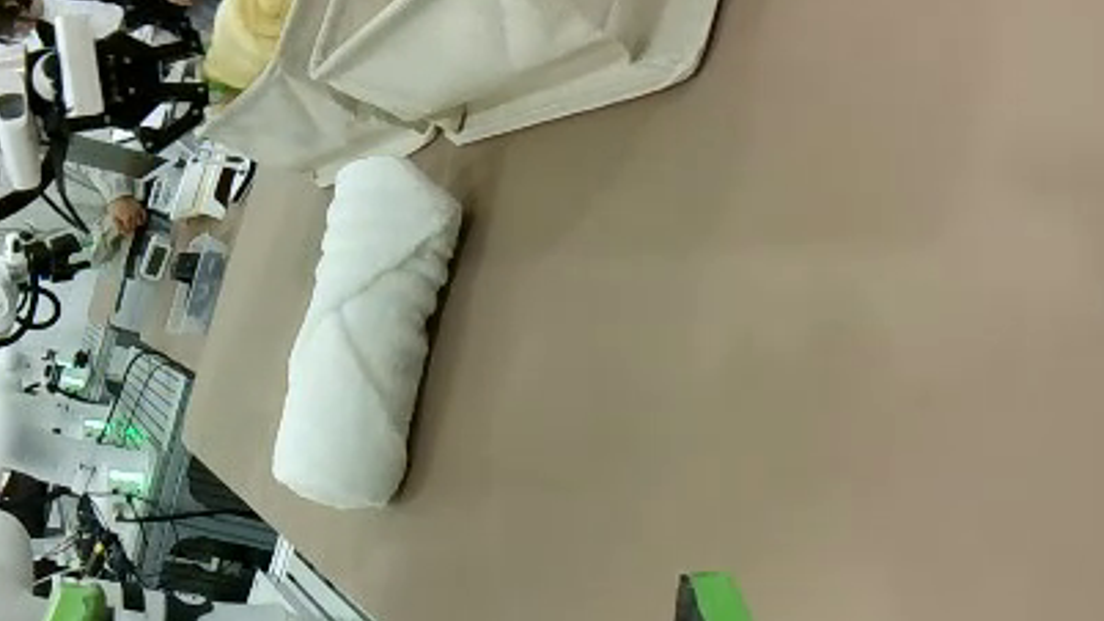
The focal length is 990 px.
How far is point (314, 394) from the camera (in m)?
0.593
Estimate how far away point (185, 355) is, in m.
2.280
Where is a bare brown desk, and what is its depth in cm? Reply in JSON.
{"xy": [959, 295], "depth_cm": 29.0}
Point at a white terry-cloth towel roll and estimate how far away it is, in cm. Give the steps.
Location: (369, 342)
Endpoints: (327, 503), (406, 157)
Size in pixels = √((406 − 327)² + (503 − 157)²) = 355 px
Actual size ≈ 21.6 cm
Depth = focal length × actual size / size in pixels = 990 × 21.6 / 355 = 60.2 cm
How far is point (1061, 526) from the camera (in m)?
0.235
